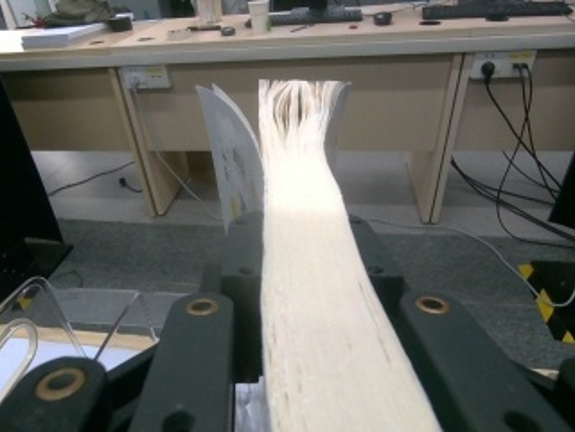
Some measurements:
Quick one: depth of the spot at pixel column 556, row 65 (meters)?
1.242 meters, roughly.
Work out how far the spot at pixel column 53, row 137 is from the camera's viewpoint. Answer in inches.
63.2 inches.
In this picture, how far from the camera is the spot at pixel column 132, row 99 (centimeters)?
Estimated at 145.4 centimeters.
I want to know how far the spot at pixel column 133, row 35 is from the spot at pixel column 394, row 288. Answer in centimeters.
~172.9 centimeters
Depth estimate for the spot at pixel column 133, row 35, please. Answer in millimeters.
About 1511 millimeters.
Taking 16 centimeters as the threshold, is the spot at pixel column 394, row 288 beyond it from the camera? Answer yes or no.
no
